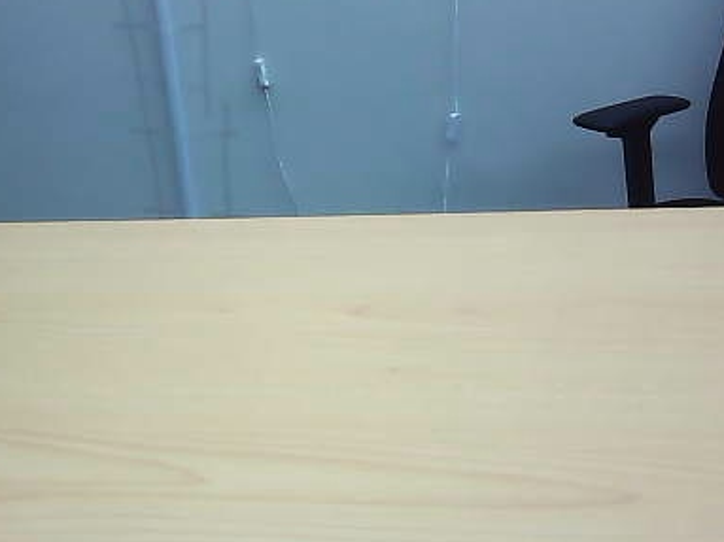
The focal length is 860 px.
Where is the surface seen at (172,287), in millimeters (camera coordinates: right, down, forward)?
(-136, 12, 611)

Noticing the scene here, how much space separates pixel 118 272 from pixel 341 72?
1268mm

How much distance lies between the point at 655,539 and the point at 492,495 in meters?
0.066

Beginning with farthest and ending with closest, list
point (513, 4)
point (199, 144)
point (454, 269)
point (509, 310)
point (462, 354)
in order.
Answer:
point (199, 144), point (513, 4), point (454, 269), point (509, 310), point (462, 354)

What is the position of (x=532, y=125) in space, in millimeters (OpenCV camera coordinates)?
(348, -299, 1826)

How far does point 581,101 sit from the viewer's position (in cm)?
179.4

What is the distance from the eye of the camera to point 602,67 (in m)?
1.767

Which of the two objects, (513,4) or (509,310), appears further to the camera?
(513,4)

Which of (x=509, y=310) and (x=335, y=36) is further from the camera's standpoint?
(x=335, y=36)

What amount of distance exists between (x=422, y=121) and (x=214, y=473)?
4.979 ft

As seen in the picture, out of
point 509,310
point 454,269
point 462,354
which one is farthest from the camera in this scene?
point 454,269

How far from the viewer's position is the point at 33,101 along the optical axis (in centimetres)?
193.1

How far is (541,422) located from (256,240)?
0.329 metres

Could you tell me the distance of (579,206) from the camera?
188.1 centimetres

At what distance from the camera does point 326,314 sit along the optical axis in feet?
1.831

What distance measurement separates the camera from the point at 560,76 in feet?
5.848

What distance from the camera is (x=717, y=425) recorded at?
42.4cm

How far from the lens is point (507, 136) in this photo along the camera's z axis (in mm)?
1841

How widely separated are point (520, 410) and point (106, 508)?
0.209 metres

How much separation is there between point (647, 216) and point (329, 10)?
48.64 inches

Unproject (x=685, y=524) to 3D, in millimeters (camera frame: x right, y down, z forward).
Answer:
(131, 103, 359)

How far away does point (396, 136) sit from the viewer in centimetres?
187.0

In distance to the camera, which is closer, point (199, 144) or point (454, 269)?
point (454, 269)
